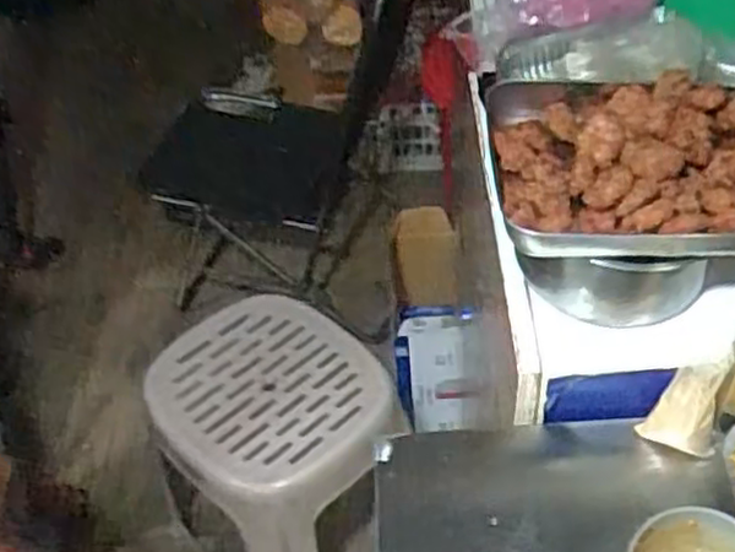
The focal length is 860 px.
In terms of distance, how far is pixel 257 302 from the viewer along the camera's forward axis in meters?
1.349

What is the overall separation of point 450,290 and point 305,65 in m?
0.739

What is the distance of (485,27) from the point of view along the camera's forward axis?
0.976 metres

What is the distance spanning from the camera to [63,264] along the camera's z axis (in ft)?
6.620

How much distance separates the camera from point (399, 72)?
1.956m

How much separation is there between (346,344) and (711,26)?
65.6 cm

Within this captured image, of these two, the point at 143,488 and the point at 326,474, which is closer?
the point at 326,474

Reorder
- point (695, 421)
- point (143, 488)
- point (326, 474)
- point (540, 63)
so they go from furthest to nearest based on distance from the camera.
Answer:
1. point (143, 488)
2. point (326, 474)
3. point (540, 63)
4. point (695, 421)

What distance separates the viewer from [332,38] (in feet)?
4.321

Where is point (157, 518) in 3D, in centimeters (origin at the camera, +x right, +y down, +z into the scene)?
(-38.7, 46.0, 170.7)

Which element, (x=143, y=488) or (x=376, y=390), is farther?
(x=143, y=488)

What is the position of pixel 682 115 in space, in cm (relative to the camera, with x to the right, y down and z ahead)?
(27.0, -13.9, 71.5)

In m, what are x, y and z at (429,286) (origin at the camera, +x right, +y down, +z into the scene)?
(0.130, 0.022, 1.781)

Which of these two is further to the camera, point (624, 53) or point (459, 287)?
point (459, 287)

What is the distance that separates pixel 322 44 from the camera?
1343mm

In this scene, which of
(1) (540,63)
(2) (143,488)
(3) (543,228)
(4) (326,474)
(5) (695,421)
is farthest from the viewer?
(2) (143,488)

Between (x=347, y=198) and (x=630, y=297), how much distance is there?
1.520m

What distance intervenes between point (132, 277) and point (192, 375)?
0.755 metres

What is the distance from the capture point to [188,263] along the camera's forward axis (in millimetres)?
1923

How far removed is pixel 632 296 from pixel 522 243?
151 millimetres

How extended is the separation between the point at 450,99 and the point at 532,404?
4.121 ft

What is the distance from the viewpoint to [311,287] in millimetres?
1915

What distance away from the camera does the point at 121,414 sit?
6.066 ft
